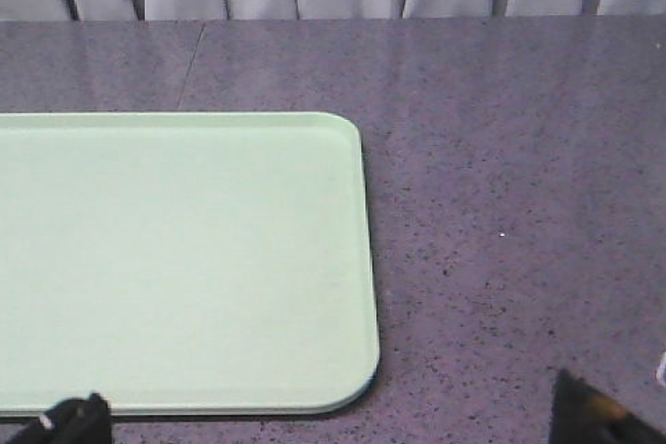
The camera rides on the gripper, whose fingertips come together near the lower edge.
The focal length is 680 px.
Q1. State whether the green tray at (112, 258) appears left or right of the gripper.
(a) left
(b) right
A1. (a) left

Q2. how far do I still have to push forward to be even with the green tray at (112, 258)
(a) 12 centimetres
(b) 28 centimetres
(c) 18 centimetres
A2. (b) 28 centimetres

